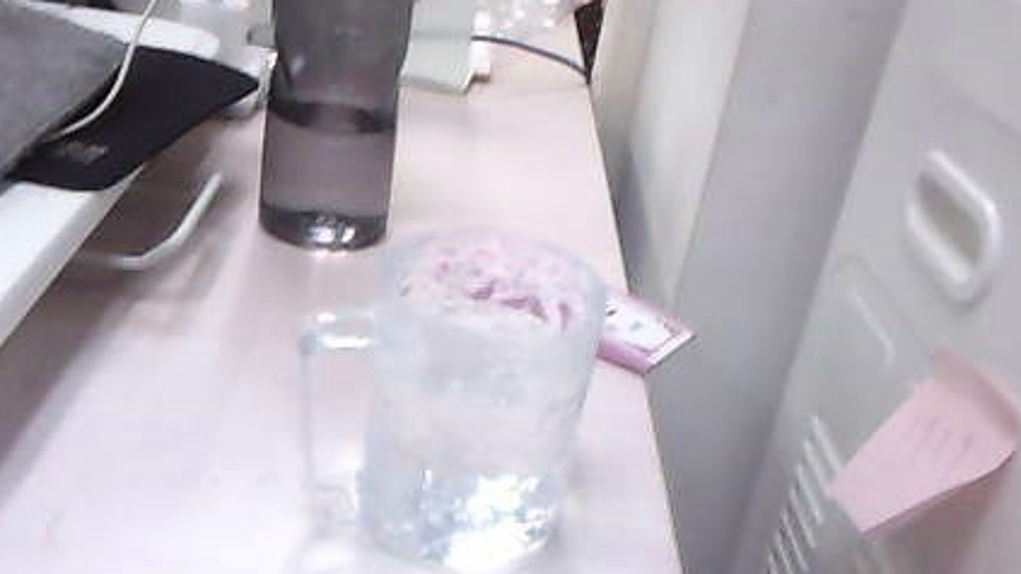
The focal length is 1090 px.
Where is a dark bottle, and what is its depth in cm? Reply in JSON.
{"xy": [339, 59], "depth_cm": 54.1}
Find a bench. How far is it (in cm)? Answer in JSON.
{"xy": [155, 493], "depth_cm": 38.7}
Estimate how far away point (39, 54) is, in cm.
53.4
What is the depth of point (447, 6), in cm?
83.7
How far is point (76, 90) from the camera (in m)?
0.52
